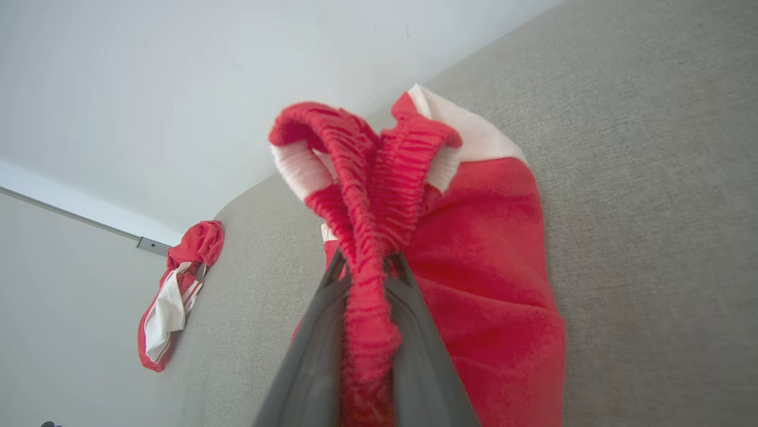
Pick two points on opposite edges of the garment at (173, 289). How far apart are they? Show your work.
Physical size ~ 5.9 cm
Endpoints: (160, 283), (194, 300)
Apparent size = sqrt((194 - 160)**2 + (300 - 283)**2) = 38 px
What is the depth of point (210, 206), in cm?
92.4
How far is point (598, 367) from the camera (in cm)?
13.4
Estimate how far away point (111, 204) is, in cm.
98.1
